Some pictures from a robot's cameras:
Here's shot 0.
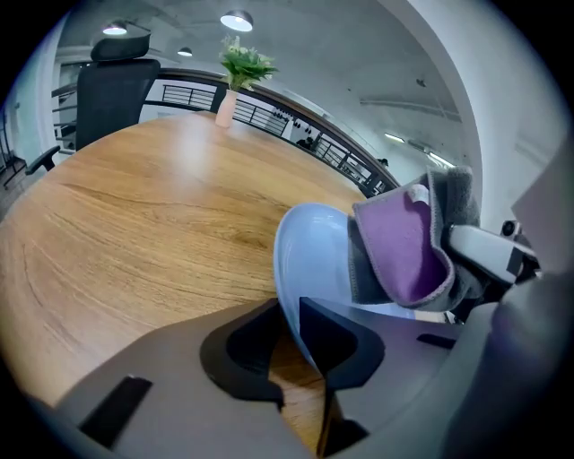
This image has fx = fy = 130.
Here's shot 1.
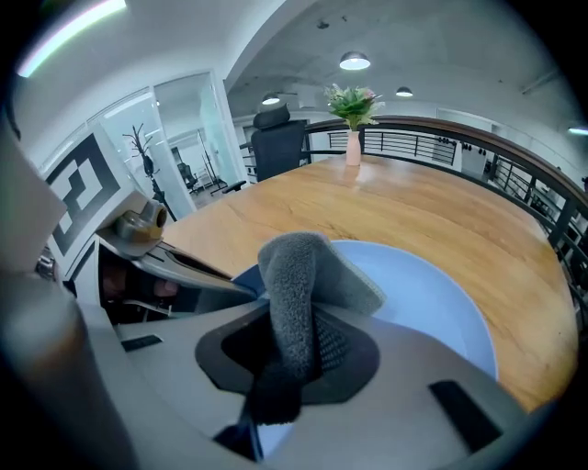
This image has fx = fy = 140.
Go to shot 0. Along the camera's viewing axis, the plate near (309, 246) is 0.163 m out.
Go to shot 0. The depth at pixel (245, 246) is 0.139 m.
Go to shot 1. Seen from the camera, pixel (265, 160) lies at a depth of 1.130 m.
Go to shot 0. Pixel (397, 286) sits 0.087 m from the camera.
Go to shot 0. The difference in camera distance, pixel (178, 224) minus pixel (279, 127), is -4.396 m.
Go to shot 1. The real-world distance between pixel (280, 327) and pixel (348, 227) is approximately 0.181 m.
